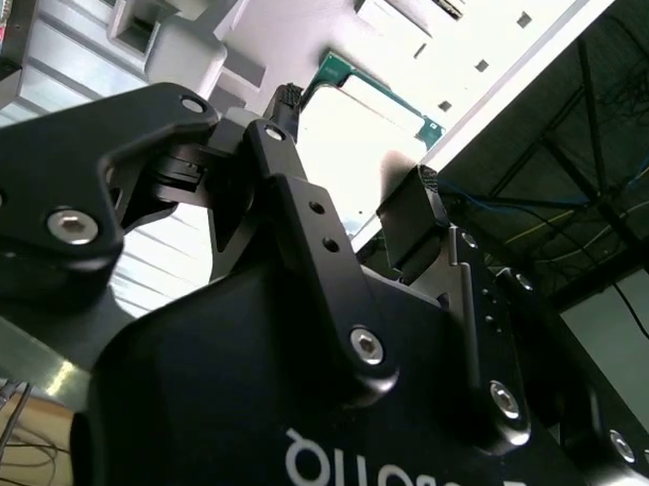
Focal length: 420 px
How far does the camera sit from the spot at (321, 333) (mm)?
I'd say 68mm.
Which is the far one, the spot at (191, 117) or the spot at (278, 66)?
The spot at (278, 66), it's more distant.
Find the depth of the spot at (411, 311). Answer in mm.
The spot at (411, 311) sits about 95mm away.
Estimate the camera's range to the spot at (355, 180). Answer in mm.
Maybe 159mm.
